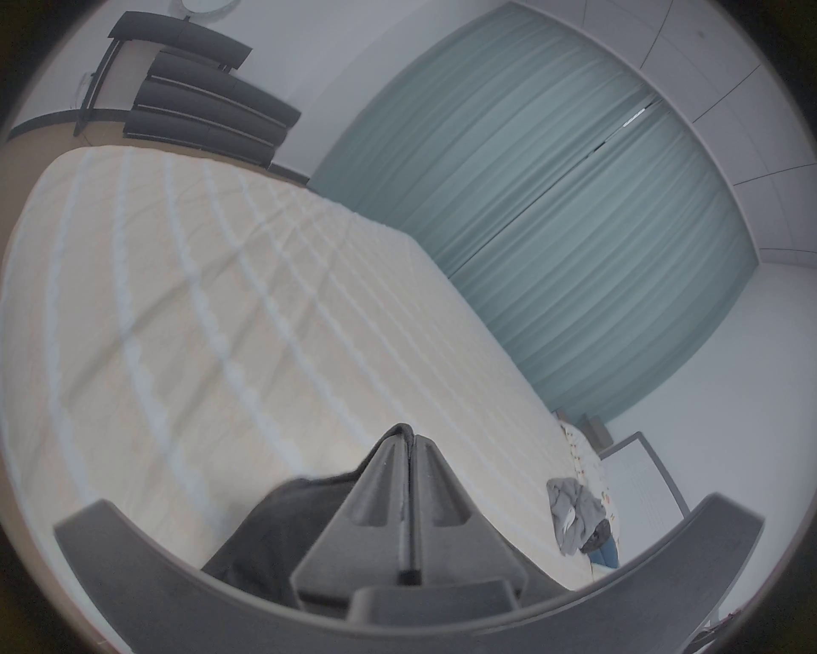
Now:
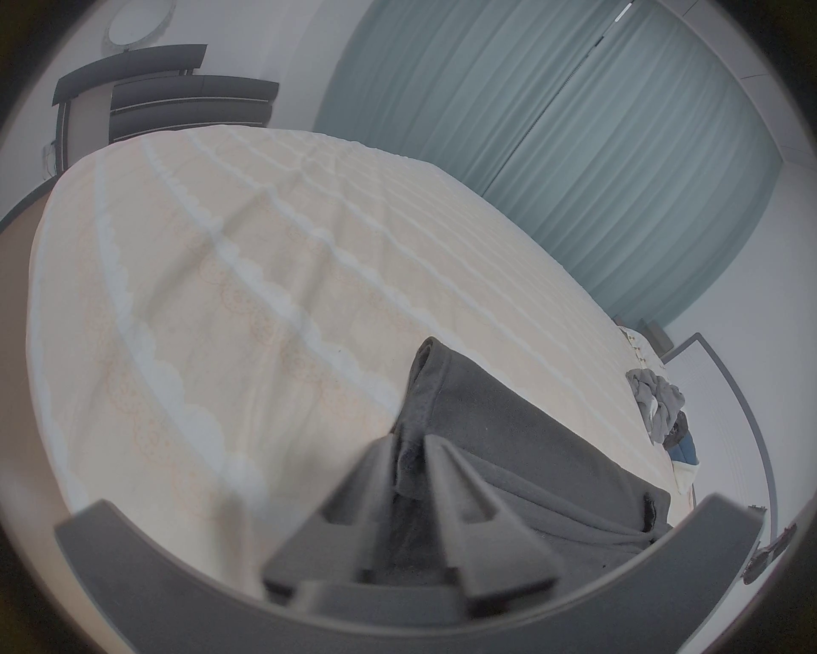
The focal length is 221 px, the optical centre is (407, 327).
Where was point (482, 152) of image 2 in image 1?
[462, 234]
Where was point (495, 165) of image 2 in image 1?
[471, 249]
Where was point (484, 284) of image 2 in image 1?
[389, 402]
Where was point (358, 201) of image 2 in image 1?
[283, 295]
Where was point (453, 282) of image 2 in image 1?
[347, 403]
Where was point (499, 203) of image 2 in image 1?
[466, 285]
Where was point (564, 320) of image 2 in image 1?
[482, 434]
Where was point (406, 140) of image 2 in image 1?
[396, 205]
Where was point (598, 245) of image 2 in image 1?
[553, 340]
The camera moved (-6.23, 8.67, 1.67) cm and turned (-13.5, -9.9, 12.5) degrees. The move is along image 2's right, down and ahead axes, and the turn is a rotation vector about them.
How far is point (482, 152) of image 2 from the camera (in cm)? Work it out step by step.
In image 1: (462, 234)
Lens distortion: too large to triangulate
Depth by eye ≈ 113.3 cm
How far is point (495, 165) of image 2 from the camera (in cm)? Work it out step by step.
In image 1: (471, 249)
Lens distortion: too large to triangulate
Depth by eye ≈ 114.4 cm
